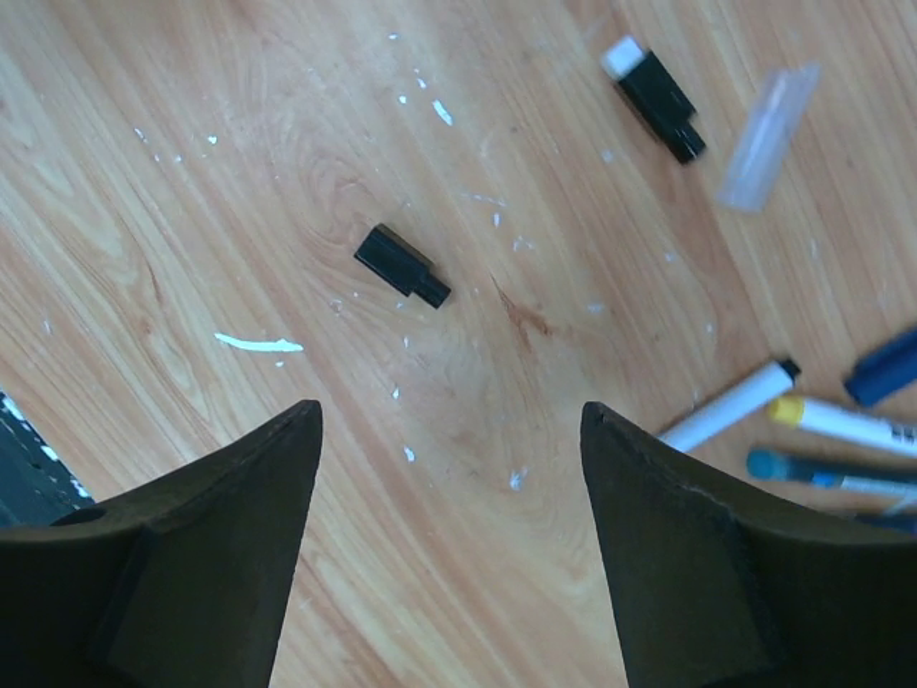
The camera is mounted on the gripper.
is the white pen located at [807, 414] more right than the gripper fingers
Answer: yes
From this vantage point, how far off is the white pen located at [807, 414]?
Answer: about 18.9 cm
